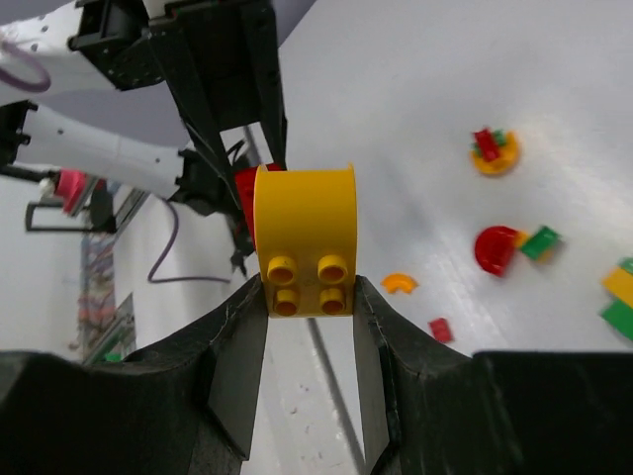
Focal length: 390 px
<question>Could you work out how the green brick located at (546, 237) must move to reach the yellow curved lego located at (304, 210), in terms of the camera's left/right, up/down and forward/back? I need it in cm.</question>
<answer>Left 20.6 centimeters, up 1.0 centimeters and back 23.1 centimeters.</answer>
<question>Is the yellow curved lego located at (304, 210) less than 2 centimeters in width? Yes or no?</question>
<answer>No.</answer>
